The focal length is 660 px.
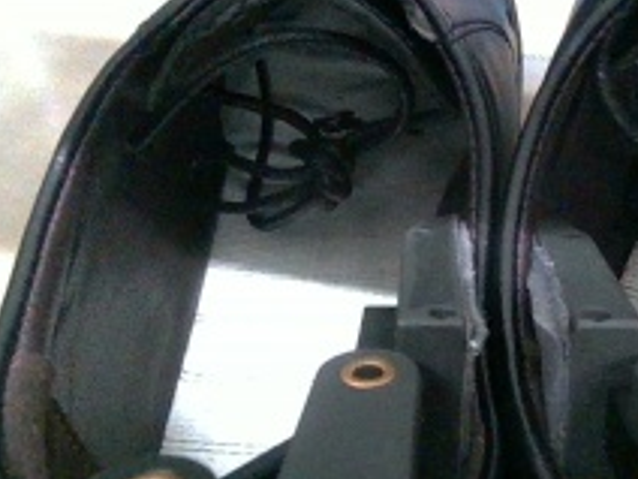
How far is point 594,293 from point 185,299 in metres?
0.150

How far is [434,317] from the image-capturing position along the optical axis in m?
0.079

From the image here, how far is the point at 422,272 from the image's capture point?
90mm

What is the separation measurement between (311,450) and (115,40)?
0.314 m

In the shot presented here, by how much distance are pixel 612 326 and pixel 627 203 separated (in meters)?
0.139

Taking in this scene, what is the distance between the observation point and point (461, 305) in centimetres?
8.1

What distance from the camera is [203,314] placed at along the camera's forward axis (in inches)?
8.63

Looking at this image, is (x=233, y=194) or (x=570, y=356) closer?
(x=570, y=356)

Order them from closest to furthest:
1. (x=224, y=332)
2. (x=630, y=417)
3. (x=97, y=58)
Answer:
(x=630, y=417) → (x=224, y=332) → (x=97, y=58)

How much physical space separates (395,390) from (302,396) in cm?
13.0

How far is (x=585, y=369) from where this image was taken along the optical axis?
74 mm

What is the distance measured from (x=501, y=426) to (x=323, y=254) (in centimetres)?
14.7

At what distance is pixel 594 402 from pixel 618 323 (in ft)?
0.033

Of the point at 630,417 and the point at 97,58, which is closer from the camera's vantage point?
the point at 630,417

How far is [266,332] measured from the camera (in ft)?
0.694

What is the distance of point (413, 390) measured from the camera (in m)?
0.069

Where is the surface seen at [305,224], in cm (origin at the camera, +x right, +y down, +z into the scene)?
(-0.4, -0.5, 23.9)

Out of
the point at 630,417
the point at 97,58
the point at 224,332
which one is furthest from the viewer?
the point at 97,58

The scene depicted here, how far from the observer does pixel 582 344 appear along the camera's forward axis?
0.074 m

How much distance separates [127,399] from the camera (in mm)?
177

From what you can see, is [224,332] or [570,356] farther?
[224,332]

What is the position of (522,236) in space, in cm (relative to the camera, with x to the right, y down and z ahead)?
(3.0, 0.0, 9.5)

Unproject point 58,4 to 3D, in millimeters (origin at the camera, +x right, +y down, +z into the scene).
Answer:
(-133, -122, 367)
